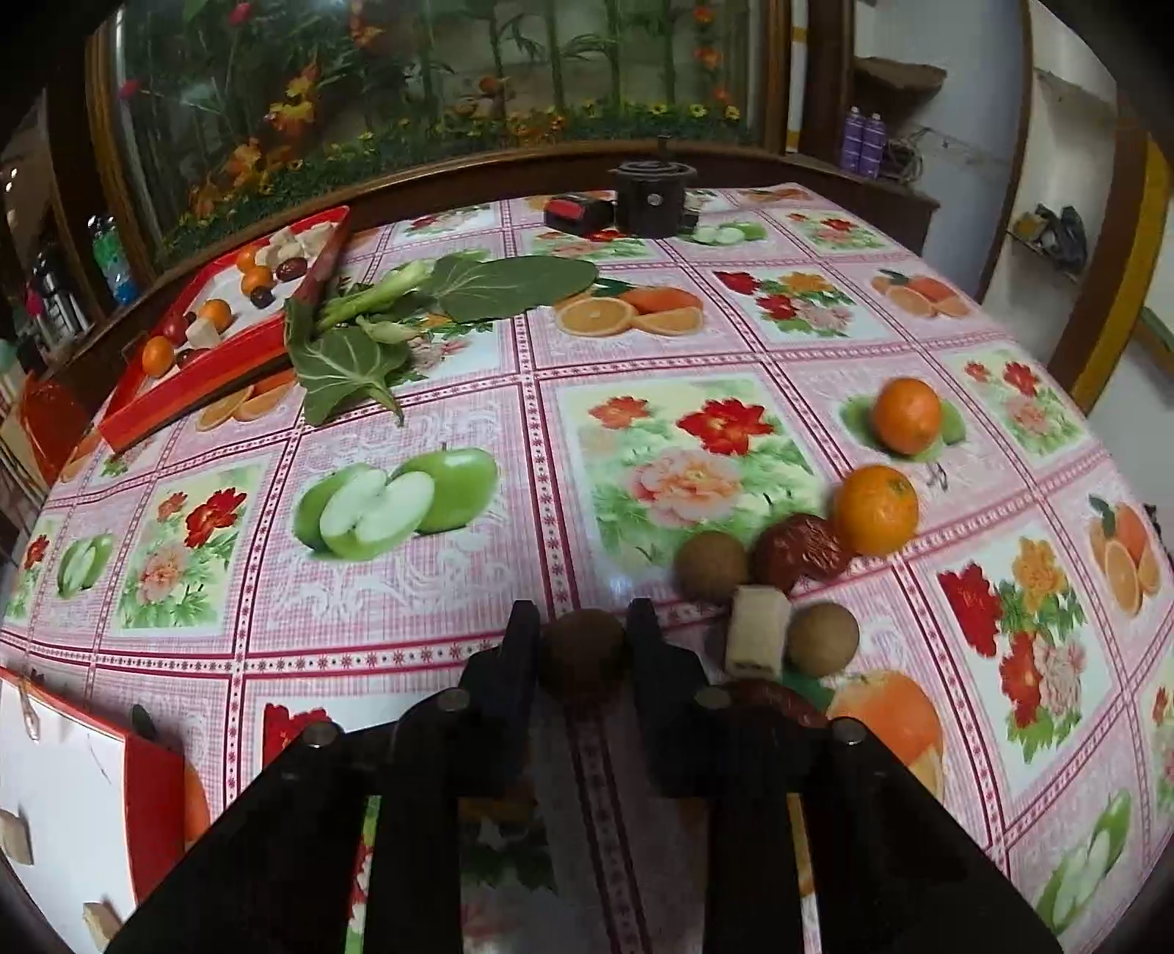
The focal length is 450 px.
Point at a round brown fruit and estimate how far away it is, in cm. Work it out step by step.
Pixel: (711, 564)
Edges: (673, 567), (748, 567)
Apparent size = 748 - 673 = 75 px
Physical size ~ 2.2 cm
Depth = focal length * physical size / apparent size = 450 * 2.2 / 75 = 13.2 cm
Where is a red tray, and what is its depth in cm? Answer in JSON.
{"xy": [266, 352], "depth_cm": 21.6}
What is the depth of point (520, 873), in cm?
8.6
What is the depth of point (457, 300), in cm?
25.4
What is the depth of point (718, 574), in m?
0.12
